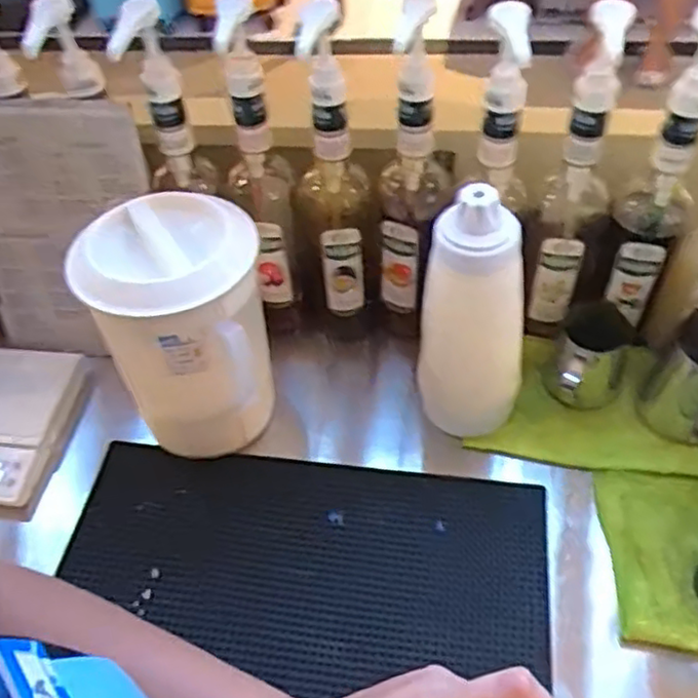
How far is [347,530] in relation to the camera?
0.68m

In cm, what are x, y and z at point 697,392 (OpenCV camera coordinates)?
(33.4, 4.2, 67.8)

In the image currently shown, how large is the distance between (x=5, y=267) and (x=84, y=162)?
166 millimetres

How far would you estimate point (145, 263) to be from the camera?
22.32 inches

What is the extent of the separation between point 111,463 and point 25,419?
0.10 metres

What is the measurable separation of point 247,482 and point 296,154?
0.35 m

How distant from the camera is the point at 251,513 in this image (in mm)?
690

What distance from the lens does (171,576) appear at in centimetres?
65.6

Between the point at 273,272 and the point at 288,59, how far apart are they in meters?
1.91

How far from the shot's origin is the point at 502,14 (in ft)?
1.78

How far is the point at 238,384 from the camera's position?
0.63 meters

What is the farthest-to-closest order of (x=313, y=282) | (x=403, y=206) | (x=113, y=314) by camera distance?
(x=313, y=282), (x=403, y=206), (x=113, y=314)

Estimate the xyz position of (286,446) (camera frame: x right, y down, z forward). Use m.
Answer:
(-0.064, 0.100, 0.732)

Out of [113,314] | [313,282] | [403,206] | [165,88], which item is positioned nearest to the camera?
[113,314]

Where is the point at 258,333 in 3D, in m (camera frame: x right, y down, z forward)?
(-0.082, -0.014, 0.643)

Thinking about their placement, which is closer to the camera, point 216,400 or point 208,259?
point 208,259

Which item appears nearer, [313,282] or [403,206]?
[403,206]

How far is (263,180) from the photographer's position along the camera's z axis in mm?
694

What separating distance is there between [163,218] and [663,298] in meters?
0.49

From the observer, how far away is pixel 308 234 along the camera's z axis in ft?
2.43

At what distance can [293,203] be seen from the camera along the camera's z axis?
709mm

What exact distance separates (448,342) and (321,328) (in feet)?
0.68

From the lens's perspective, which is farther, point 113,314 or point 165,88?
point 165,88
